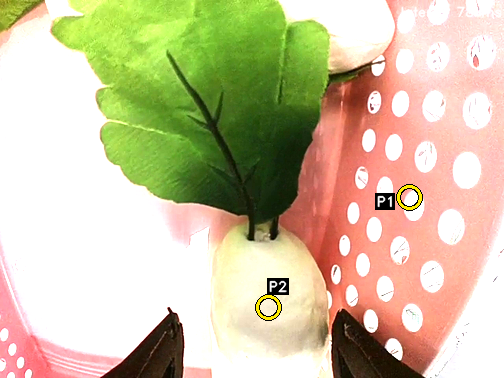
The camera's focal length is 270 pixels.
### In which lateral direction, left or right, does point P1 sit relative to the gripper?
right

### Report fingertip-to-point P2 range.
0.02 meters

